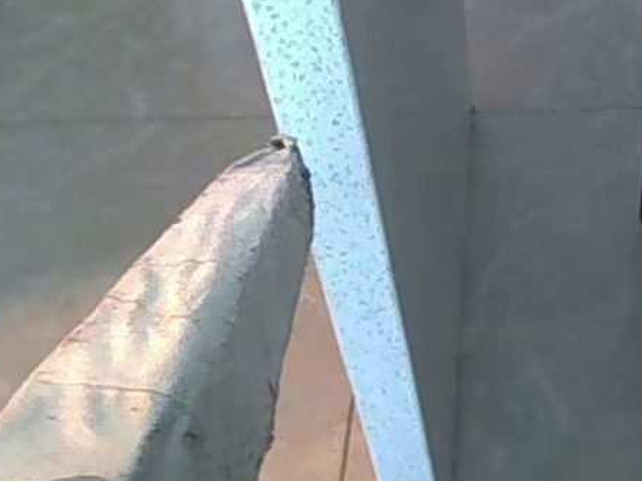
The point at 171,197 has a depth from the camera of 1.14 m.
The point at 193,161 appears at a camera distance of 1.17 m.
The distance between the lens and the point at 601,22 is 1.25 m.
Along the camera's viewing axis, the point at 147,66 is 1.33 m out.
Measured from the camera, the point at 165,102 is 1.27 m away.
